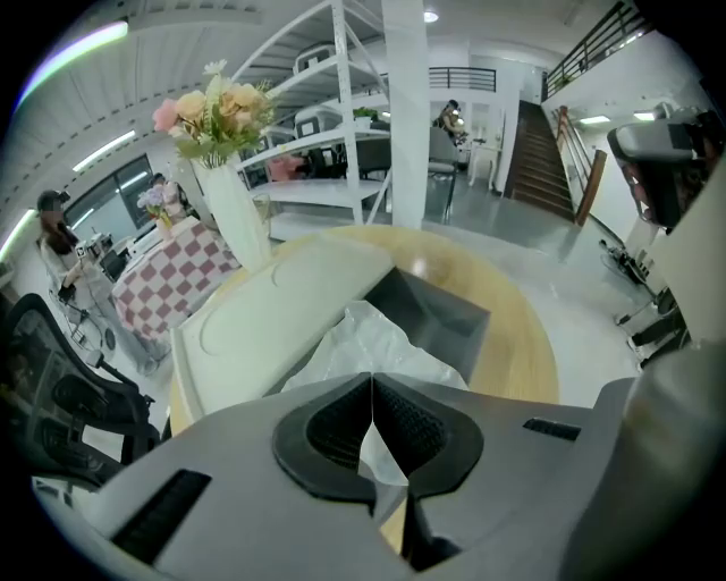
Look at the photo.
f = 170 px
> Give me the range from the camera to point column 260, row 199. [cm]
Roughly 153.1 centimeters from the viewpoint.
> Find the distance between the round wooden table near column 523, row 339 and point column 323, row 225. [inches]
About 78.2 inches apart.
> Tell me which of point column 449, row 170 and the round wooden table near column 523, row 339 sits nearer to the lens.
The round wooden table near column 523, row 339 is closer.
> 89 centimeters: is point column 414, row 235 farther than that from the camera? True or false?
false
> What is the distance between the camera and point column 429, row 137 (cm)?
Somewhere near 112.3 centimeters.
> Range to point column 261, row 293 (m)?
Somewhere near 0.193 meters.
